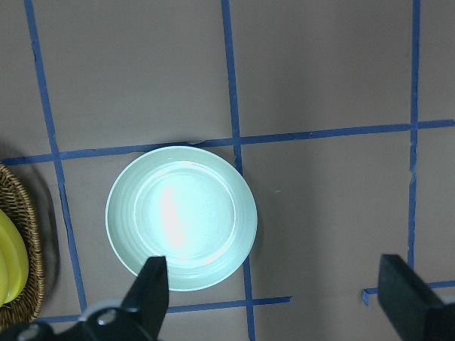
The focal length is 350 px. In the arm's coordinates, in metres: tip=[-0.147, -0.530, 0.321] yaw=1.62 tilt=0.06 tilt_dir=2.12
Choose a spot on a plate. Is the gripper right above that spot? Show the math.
Plate: at (181, 206)
Going straight down, the gripper lands at: (247, 166)
Error right in the image ~ -0.091 m
Error up in the image ~ -0.053 m
Image right, in the arm's axes = (cos(yaw), sin(yaw)) = (cos(1.62), sin(1.62)) = (-0.049, 0.999)
Image up, in the arm's axes = (-sin(yaw), cos(yaw)) = (-0.999, -0.049)
Move = error right * image right + error up * image up = -0.091 * (-0.049, 0.999) + (-0.053) * (-0.999, -0.049) = (0.057, -0.088) m
Target = tip + move = (-0.147, -0.530) + (0.057, -0.088) = (-0.090, -0.618) m
Distance to move = sqrt(0.057**2 + (-0.088)**2) = 0.105 m
Lined up (within 0.02 m)? 0.105 >= 0.02, so no
